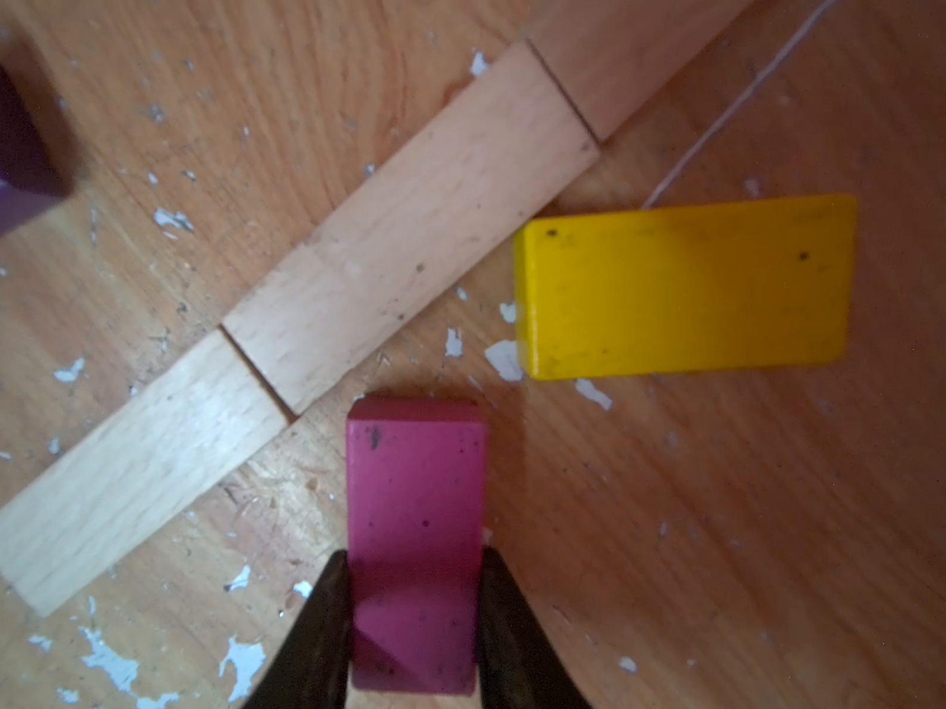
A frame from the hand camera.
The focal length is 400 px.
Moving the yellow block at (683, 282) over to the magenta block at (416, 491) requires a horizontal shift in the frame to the left.
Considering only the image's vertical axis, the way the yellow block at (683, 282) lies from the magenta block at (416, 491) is up.
